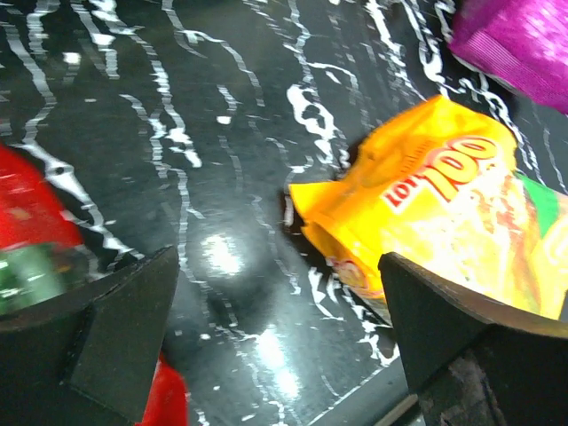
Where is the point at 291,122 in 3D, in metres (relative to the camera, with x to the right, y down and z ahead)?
(0.004, -0.064, 0.236)

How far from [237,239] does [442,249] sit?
0.115 metres

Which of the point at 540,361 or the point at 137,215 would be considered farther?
the point at 137,215

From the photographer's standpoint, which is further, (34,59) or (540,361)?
(34,59)

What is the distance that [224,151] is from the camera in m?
0.217

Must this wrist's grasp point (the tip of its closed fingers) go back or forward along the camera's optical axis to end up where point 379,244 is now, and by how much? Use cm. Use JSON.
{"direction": "forward", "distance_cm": 2.4}

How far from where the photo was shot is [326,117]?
9.69 inches

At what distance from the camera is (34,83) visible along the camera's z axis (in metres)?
0.185

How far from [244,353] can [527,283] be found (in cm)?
16.2

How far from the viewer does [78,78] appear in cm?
19.3

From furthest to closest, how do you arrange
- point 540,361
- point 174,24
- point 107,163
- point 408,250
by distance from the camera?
point 174,24 → point 107,163 → point 408,250 → point 540,361

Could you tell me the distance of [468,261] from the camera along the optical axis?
0.561 ft

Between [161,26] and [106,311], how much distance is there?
0.194 metres

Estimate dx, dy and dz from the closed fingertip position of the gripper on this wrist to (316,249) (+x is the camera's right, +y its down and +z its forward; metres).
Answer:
(0.023, 0.003, 0.081)

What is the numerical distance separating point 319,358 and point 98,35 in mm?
237

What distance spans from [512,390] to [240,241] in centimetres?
16.3

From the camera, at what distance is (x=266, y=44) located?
23.8 centimetres

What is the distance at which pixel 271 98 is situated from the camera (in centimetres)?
23.3

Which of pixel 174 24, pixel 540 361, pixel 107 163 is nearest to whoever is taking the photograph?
pixel 540 361

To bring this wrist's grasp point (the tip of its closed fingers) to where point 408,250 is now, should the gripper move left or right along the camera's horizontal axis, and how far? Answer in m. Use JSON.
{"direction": "right", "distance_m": 0.063}

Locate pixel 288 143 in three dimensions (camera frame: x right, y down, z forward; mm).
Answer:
(2, -49, 233)

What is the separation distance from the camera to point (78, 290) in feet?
0.310

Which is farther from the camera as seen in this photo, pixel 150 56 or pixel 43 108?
pixel 150 56

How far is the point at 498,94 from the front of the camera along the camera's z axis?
1.029ft

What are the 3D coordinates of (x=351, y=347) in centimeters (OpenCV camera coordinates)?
(4.4, 8.7, 22.9)

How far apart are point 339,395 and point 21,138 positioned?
23.8 cm

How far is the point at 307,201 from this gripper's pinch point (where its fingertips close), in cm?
6.8
